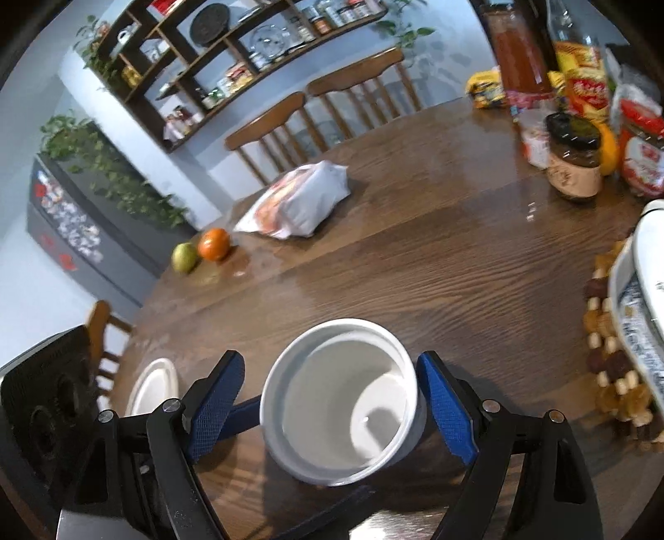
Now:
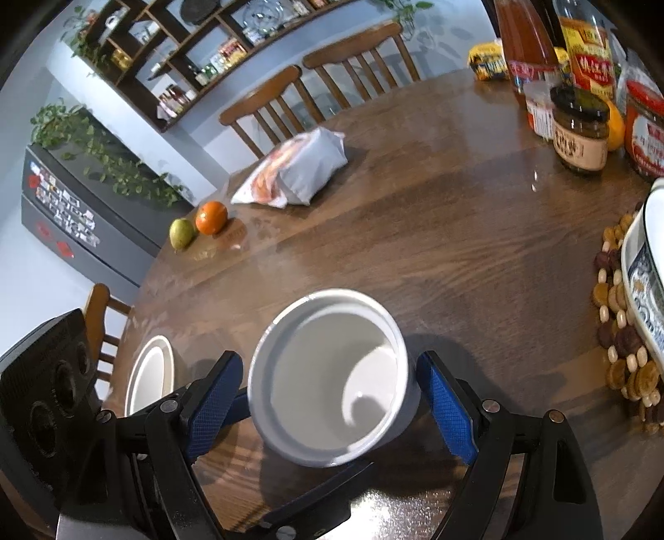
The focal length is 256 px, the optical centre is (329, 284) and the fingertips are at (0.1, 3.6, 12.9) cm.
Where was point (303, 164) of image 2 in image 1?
[306, 198]
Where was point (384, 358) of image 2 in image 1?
[391, 384]
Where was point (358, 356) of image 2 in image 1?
[365, 383]
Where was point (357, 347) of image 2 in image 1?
[365, 374]
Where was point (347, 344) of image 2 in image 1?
[355, 371]
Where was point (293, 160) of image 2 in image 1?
[296, 193]
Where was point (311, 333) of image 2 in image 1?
[321, 361]
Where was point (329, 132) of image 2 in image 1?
[331, 165]
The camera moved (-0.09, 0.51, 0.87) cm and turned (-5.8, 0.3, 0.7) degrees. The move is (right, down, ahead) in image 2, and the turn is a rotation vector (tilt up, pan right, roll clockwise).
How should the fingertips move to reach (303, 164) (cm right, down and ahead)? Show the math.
In image 1: (306, 198)
Lens distortion: small
Corrected for the turn = (306, 198) rotated by (5.8, -0.3, -0.7) degrees = (302, 168)
Parallax in y = 168 - 164 = 4 px, too small to triangulate
Estimated depth ≈ 26.1 cm
Right of the camera ≈ -2.9 cm
Down from the camera ≈ -13.2 cm
From the fingertips = (right, down, depth) - fingertips = (-2.9, -13.2, 26.1) - (0.1, 3.6, 12.9) = (-3.0, -16.8, 13.2) cm
Between the fingers? no
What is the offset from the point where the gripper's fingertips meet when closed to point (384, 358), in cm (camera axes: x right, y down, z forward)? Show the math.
In image 1: (391, 384)
Lens distortion: small
Corrected for the turn = (391, 384) rotated by (5.8, -0.3, -0.7) degrees = (389, 354)
Parallax in x = 389 - 384 = 5 px, too small to triangulate
Estimated depth ≈ 13.6 cm
Right of the camera ≈ 3.0 cm
Down from the camera ≈ 4.1 cm
From the fingertips = (right, down, depth) - fingertips = (3.0, 4.1, 13.6) - (0.1, 3.6, 12.9) = (2.9, 0.5, 0.7) cm
Between the fingers? maybe
